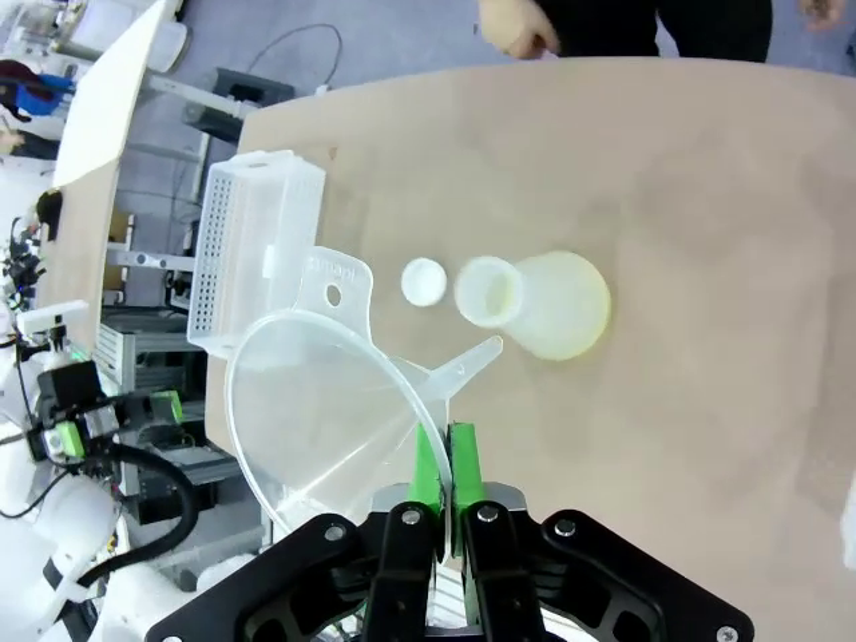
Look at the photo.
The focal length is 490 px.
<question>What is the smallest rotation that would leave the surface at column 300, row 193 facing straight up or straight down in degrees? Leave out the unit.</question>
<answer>85</answer>
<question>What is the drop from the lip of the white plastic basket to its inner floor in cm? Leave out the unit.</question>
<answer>7</answer>
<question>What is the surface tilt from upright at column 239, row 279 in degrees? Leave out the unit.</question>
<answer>80</answer>
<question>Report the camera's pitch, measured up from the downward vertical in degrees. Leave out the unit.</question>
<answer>34</answer>
